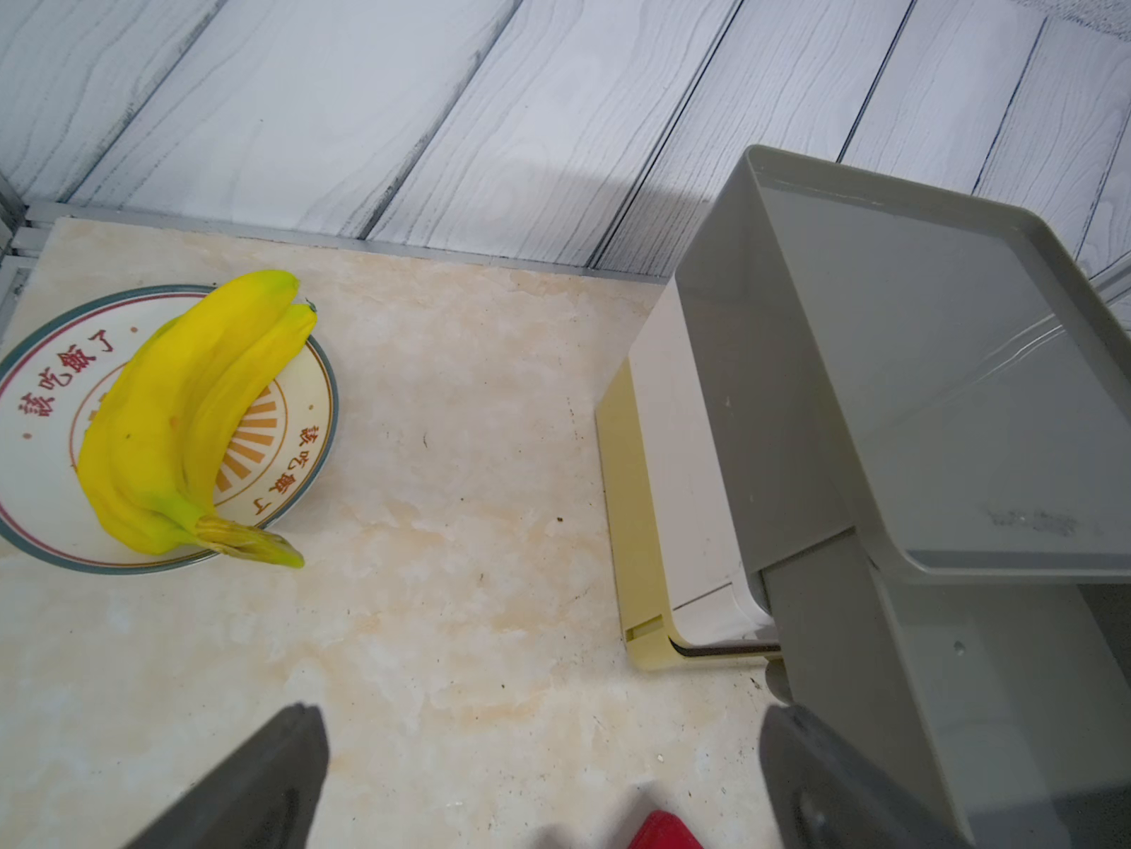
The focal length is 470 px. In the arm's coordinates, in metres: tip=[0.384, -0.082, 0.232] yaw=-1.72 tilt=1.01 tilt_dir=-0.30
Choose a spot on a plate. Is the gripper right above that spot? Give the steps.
Plate: at (48, 384)
Going straight down, the gripper lands at: (440, 733)
Offset right in the image ≈ -0.265 m
Offset up in the image ≈ 0.180 m
Image right, in the arm's axes = (cos(yaw), sin(yaw)) = (cos(-1.72), sin(-1.72)) = (-0.149, -0.989)
Image up, in the arm's axes = (-sin(yaw), cos(yaw)) = (0.989, -0.149)
Move = offset right × image right + offset up × image up = -0.265 × (-0.149, -0.989) + 0.180 × (0.989, -0.149) = (0.218, 0.235) m
Goal = tip + move = (0.384, -0.082) + (0.218, 0.235) = (0.602, 0.153) m
Distance to move = √(0.218² + 0.235²) = 0.321 m
Lined up (within 0.02 m)? 0.321 ≥ 0.02, so no
